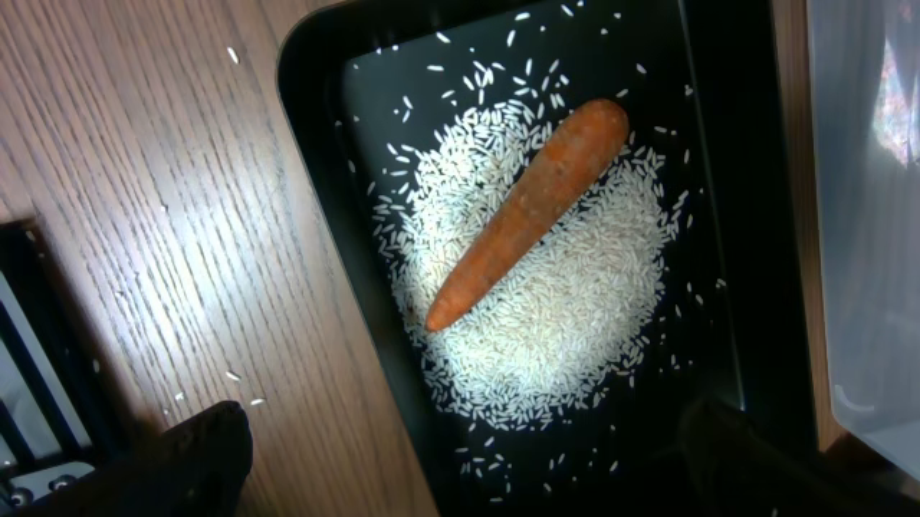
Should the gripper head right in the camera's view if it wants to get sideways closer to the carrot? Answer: Yes
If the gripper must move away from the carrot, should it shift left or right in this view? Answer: Left
